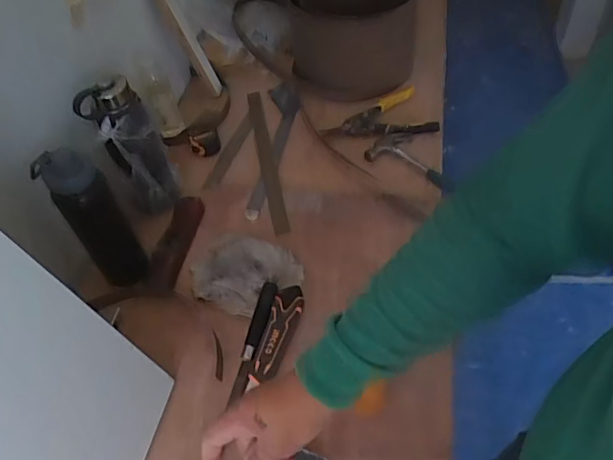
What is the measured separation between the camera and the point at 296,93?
4.092 feet

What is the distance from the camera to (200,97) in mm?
1166

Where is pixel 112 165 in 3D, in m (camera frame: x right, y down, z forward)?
(-0.323, -0.107, 0.873)

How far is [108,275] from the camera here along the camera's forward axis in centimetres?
85.0

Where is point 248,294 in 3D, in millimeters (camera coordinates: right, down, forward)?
(-92, 104, 831)

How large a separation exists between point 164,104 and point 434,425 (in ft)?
2.72

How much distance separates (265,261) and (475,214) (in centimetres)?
51.4

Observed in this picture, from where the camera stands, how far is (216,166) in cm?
110.0

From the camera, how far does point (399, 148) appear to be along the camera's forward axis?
1.03m

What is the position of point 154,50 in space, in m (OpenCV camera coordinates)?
(-0.304, -0.358, 1.041)

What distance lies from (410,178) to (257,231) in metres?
0.31

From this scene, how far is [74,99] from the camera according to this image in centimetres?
80.5

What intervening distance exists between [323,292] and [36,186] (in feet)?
1.48

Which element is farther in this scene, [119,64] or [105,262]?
[119,64]

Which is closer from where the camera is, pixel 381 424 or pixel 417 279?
pixel 417 279

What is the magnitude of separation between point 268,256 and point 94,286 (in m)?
0.28

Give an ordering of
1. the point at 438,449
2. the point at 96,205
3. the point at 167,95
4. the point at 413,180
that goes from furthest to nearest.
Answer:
the point at 167,95 > the point at 413,180 > the point at 96,205 > the point at 438,449

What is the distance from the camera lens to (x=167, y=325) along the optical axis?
0.79 m

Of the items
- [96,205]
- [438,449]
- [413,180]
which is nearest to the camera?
[438,449]

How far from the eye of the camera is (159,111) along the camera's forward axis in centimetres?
112.5

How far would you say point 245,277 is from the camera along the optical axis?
0.84 meters

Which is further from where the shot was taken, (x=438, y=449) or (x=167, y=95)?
(x=167, y=95)

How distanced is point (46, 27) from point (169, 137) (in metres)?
0.44
